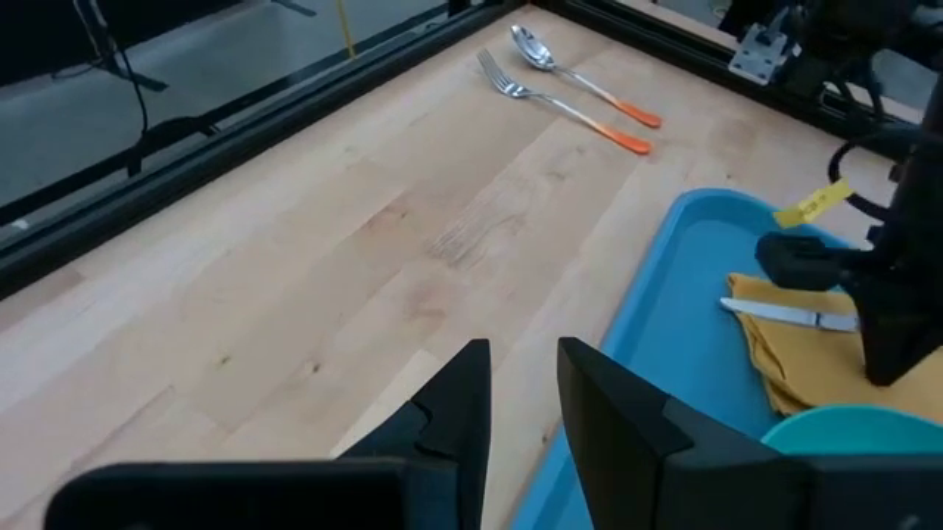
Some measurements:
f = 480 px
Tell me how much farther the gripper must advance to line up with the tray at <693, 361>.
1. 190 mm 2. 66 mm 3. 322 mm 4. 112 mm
1.
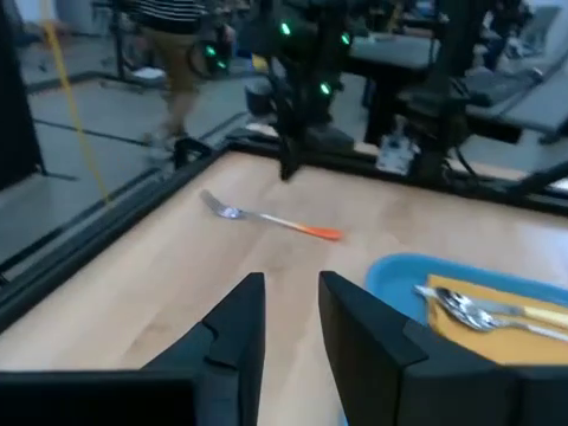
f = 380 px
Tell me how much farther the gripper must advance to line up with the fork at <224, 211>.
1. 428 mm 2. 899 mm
1.
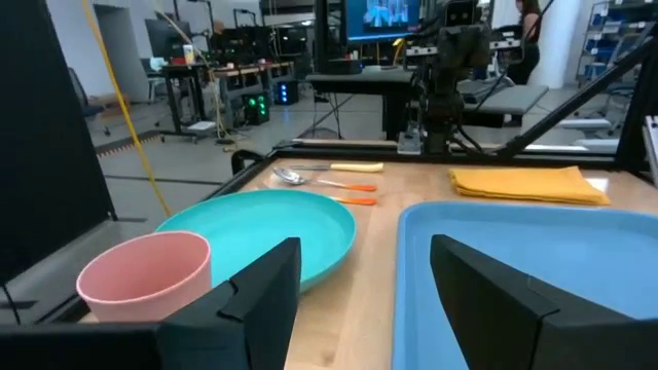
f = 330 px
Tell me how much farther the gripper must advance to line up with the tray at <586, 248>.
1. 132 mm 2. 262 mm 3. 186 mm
2.
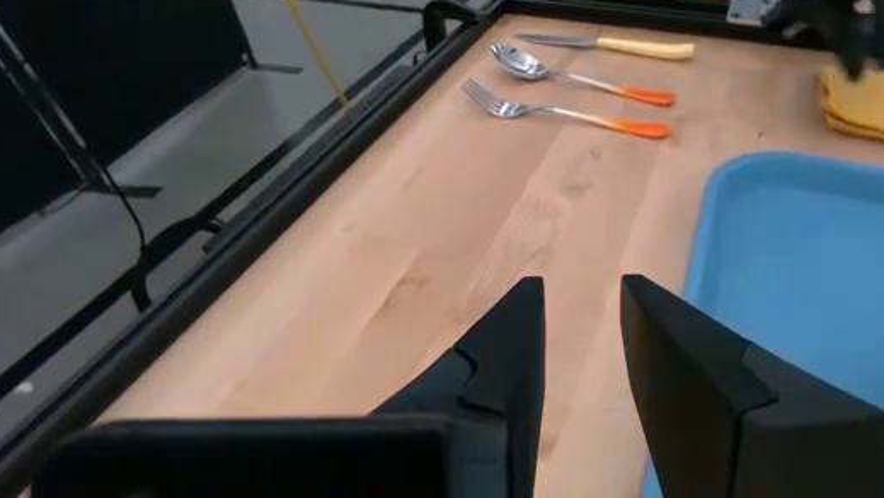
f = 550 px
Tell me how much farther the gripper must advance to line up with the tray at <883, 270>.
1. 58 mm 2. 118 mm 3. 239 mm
3.
